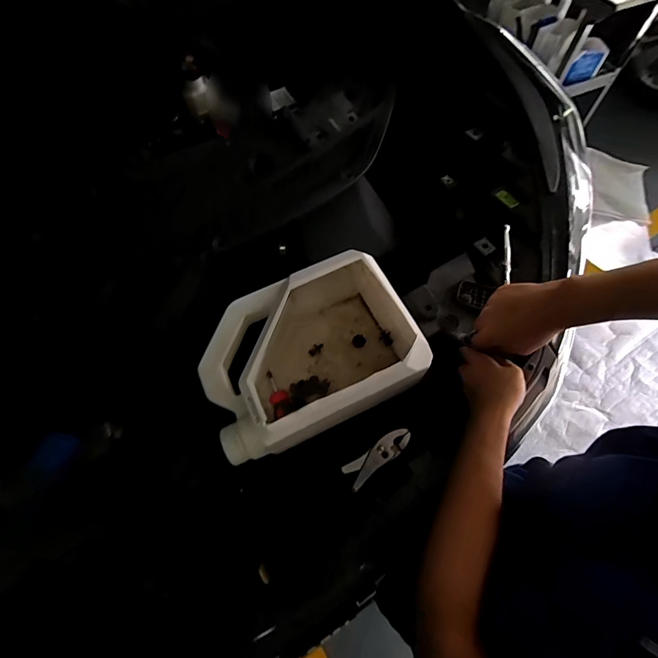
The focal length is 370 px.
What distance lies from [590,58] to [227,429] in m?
1.922

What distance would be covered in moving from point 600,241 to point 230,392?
1.789 m

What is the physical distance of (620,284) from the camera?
1.299 ft

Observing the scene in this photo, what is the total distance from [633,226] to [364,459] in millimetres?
1853

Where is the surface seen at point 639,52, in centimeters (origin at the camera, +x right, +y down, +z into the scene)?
(156.7, -139.1, 185.2)

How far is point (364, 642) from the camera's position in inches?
44.67

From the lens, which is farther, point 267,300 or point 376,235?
point 376,235

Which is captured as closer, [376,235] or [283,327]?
[283,327]

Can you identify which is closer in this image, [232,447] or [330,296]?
[232,447]

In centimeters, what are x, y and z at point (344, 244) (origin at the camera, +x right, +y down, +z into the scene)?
(3.0, -16.4, 71.5)

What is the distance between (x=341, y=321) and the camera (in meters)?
0.582

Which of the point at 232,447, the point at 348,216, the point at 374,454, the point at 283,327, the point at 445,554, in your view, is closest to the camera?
the point at 445,554

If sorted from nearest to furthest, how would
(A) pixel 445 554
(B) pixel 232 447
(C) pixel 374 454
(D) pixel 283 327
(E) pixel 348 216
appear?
(A) pixel 445 554, (B) pixel 232 447, (C) pixel 374 454, (D) pixel 283 327, (E) pixel 348 216

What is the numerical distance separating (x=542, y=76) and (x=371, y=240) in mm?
420

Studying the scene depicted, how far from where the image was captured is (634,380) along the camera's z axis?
4.659 ft

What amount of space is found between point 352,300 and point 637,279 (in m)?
0.352

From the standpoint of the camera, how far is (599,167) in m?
1.754

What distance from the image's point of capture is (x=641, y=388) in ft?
4.626

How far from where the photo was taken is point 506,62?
0.675 metres

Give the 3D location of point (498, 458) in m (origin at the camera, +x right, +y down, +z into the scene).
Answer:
(0.182, 0.139, 0.395)

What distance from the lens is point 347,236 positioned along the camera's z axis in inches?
27.94

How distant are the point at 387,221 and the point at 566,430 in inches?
45.32

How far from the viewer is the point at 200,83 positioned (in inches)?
32.14
